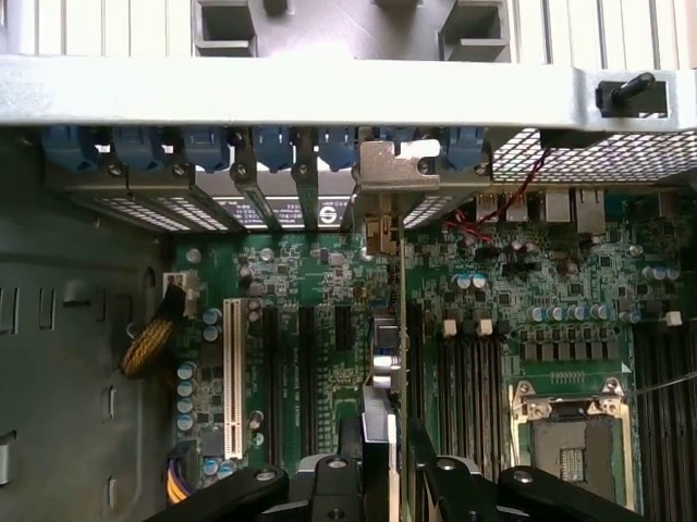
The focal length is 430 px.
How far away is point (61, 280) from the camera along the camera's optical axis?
14.9 cm

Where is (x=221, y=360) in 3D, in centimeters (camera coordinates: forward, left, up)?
(24.2, 7.1, -5.3)

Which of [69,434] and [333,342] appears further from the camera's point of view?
[333,342]

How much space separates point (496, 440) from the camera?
250mm

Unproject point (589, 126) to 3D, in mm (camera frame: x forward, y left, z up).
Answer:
(109, -62, 36)

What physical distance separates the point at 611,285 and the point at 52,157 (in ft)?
0.95

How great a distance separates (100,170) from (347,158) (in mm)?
80

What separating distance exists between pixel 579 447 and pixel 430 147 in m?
0.22

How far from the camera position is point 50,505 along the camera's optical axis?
0.14 m

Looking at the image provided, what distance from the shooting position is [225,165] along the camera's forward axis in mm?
138

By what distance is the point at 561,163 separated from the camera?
7.53 inches

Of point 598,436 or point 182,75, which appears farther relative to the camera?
point 598,436

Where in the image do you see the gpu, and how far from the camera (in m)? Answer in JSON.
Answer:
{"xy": [383, 369], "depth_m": 0.138}

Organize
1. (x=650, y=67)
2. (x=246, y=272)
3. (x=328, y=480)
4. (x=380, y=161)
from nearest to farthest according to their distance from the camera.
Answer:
(x=328, y=480)
(x=380, y=161)
(x=246, y=272)
(x=650, y=67)

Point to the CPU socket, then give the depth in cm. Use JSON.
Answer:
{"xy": [571, 446], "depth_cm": 25.4}

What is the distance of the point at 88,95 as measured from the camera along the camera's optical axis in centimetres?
9.8

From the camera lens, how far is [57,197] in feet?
0.47

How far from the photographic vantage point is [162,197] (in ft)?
0.50

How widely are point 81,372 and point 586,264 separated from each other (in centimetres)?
27.3
